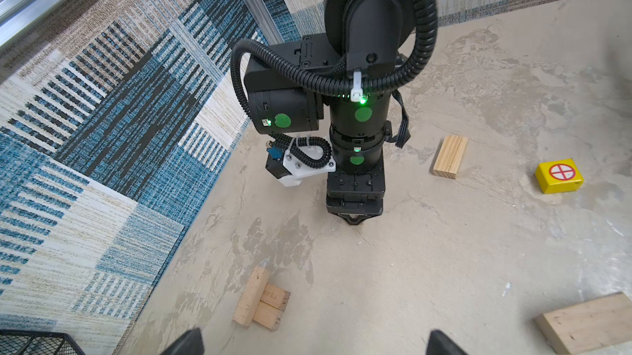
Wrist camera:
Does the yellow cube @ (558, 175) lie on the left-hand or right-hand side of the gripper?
right

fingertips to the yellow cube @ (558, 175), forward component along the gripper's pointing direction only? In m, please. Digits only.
0.171

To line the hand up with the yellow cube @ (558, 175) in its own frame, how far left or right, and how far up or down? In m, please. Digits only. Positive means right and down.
0.271, 0.020

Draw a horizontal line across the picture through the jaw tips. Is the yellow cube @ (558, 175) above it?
yes

